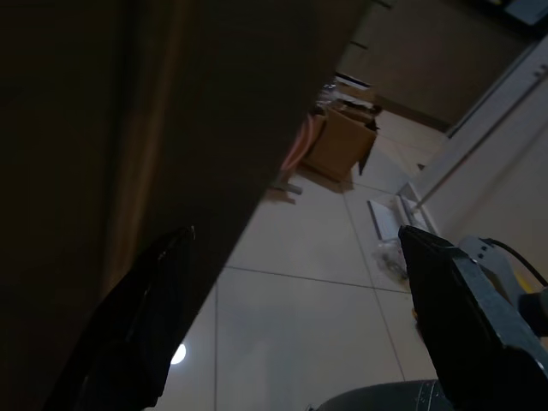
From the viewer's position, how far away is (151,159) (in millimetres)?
99

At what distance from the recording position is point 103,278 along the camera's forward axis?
0.382 feet

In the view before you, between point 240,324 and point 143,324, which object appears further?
point 240,324

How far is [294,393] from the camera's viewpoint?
0.81 m

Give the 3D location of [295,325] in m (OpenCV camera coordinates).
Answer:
(0.059, 0.318, 0.907)

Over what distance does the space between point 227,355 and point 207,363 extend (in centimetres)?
5.0

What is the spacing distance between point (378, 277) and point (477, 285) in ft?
3.59

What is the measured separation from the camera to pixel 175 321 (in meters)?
0.09

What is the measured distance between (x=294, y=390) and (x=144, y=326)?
86.1 centimetres

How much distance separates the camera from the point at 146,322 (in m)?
0.07

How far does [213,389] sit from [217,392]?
0.43 inches

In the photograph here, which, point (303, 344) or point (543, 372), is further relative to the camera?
point (303, 344)

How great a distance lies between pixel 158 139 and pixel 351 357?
3.088ft

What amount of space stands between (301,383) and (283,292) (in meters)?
0.23

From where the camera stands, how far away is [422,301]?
91 mm

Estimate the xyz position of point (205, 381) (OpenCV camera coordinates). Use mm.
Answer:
(-155, 401, 777)

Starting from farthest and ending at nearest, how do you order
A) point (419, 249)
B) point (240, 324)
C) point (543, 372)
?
point (240, 324), point (419, 249), point (543, 372)

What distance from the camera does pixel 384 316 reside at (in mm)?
1019

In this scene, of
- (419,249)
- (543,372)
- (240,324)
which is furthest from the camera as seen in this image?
(240,324)

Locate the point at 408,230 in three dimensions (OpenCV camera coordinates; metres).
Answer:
(0.041, 0.007, 0.104)

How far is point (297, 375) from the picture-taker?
839 mm

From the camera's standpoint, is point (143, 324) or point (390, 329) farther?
point (390, 329)

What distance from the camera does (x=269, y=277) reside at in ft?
3.17
